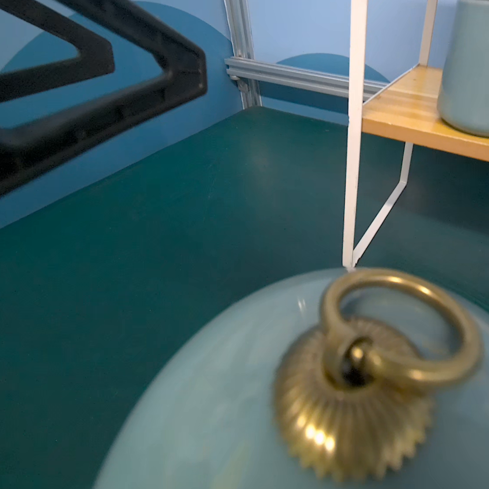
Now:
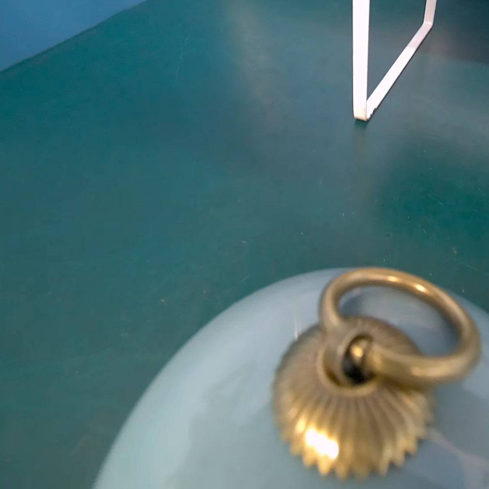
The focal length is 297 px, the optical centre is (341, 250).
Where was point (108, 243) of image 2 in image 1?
[141, 371]
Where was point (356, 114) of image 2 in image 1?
[344, 262]
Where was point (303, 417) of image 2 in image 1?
moved
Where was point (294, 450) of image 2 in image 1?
moved
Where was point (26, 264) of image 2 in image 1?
[71, 387]
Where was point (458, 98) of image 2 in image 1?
[423, 253]
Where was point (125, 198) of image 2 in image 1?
[157, 328]
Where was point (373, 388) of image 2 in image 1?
moved
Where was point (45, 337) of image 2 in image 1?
[84, 460]
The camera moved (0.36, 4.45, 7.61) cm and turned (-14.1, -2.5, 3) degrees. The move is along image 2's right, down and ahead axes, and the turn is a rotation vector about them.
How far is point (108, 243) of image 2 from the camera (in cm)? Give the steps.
Match in image 1: (141, 371)
Lens distortion: small, but non-square pixels can throw off triangulation
Depth by eye ~ 20.8 cm
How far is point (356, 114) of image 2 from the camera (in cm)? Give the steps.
Match in image 1: (344, 262)
Lens distortion: small, but non-square pixels can throw off triangulation
Depth by eye ~ 27.9 cm
